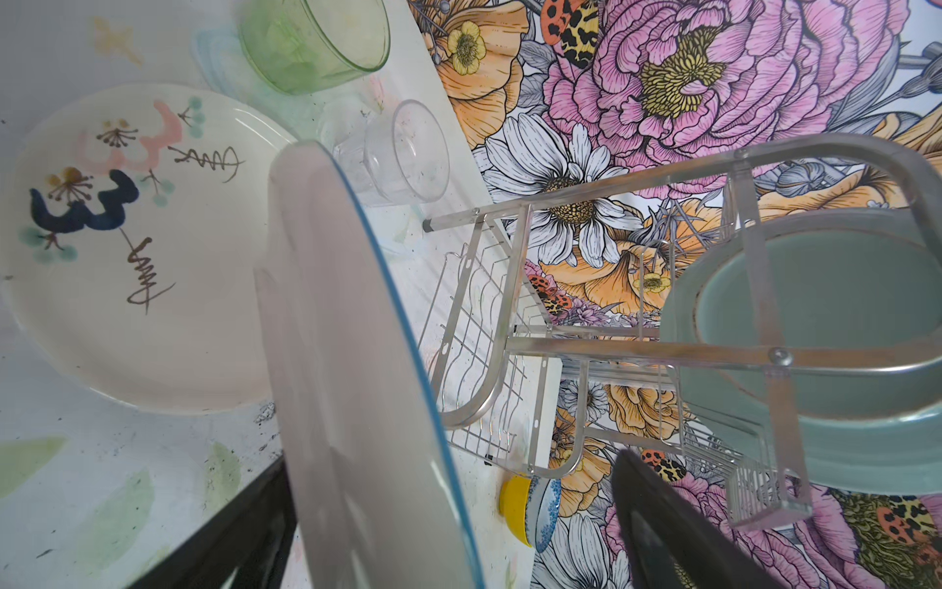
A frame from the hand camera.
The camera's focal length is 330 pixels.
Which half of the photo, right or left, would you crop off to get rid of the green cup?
left

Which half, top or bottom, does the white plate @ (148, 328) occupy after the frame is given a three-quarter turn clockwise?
bottom

